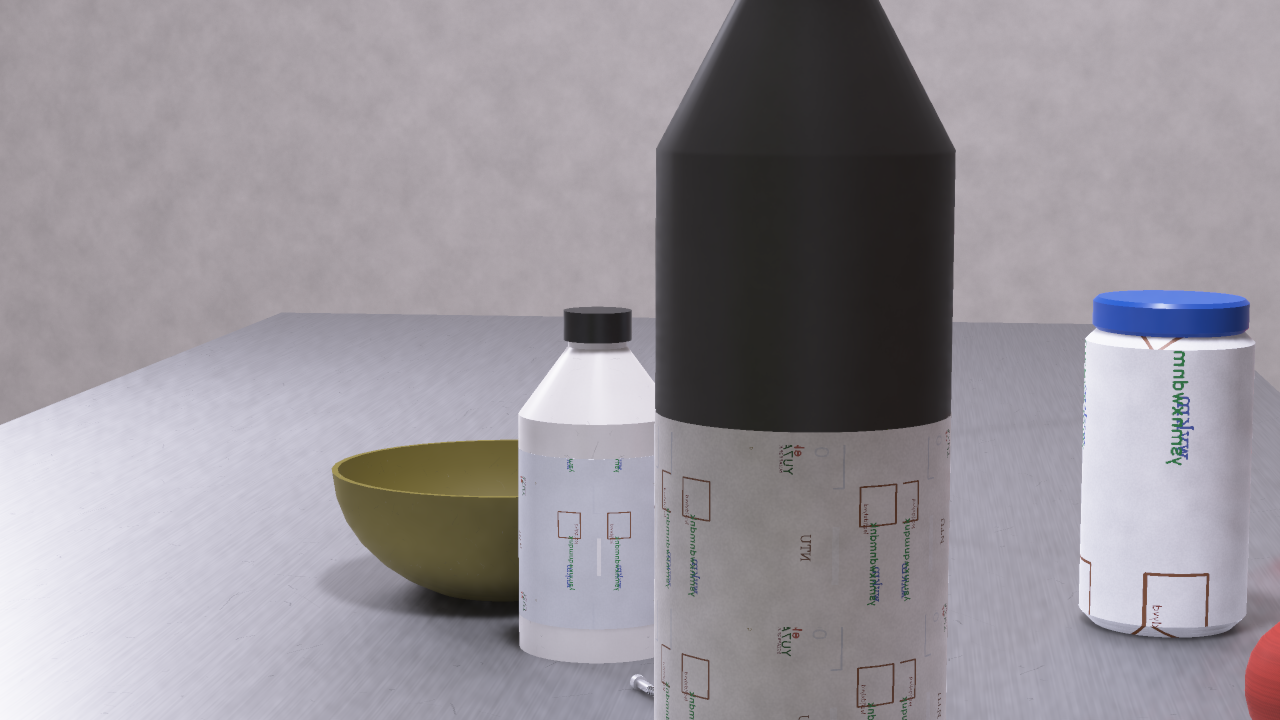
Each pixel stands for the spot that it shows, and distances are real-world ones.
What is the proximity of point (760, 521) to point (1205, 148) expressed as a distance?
275.6 centimetres

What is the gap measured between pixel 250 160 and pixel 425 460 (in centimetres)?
263.4

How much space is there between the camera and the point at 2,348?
13.224 ft

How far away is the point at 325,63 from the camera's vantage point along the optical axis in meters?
3.768

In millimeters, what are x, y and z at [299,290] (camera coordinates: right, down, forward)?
(-533, -109, 3829)

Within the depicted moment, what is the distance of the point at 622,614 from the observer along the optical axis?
3.458 ft

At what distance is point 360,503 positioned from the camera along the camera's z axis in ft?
3.785

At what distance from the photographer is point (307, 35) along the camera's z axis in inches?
148.55

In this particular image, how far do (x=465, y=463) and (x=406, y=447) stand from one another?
3.5cm

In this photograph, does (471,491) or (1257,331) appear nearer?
(471,491)

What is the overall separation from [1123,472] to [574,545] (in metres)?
0.252

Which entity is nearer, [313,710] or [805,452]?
[805,452]

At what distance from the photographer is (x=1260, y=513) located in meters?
1.407

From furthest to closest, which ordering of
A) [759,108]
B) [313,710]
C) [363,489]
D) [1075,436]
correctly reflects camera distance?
[1075,436] → [363,489] → [313,710] → [759,108]

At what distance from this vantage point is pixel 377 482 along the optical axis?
49.06 inches

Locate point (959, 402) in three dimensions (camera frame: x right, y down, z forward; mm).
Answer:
(243, 32, 1859)

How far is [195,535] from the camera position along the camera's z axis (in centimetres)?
133.5

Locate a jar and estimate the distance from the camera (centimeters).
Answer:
[1167, 463], 108.9 centimeters
